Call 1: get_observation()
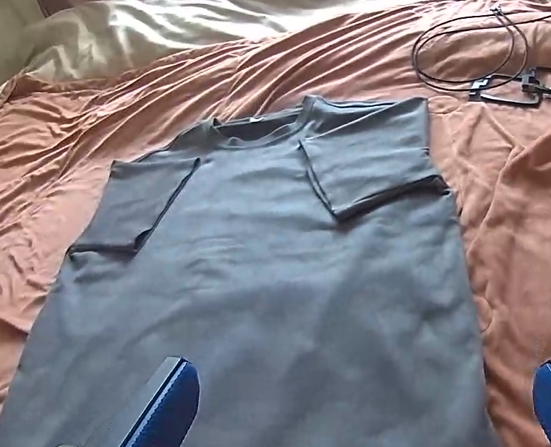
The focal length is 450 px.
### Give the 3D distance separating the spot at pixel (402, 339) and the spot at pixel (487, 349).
About 2.9 inches

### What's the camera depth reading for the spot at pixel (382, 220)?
About 19.1 inches

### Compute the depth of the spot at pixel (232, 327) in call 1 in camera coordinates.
About 17.4 inches

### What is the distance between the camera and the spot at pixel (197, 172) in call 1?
About 27.7 inches

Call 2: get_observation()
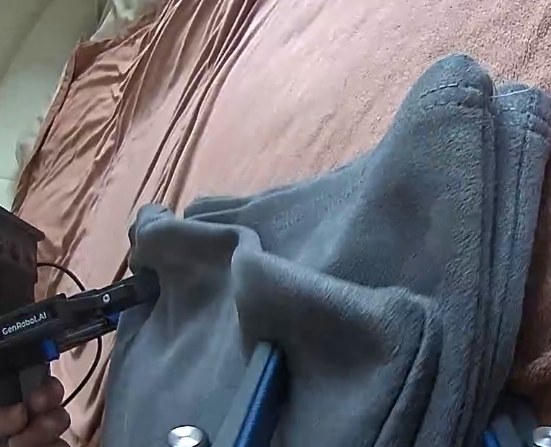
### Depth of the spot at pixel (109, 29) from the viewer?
About 37.8 inches

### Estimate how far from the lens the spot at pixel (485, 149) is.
About 3.6 inches

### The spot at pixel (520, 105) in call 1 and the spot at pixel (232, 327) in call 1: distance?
About 19.8 inches

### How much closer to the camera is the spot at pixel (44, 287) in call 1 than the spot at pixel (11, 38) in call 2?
28.3 inches

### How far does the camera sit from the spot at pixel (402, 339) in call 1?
About 14.6 inches

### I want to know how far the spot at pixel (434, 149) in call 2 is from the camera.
About 3.9 inches

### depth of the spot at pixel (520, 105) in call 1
About 23.0 inches

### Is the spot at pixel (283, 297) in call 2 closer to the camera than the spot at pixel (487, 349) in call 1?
Yep

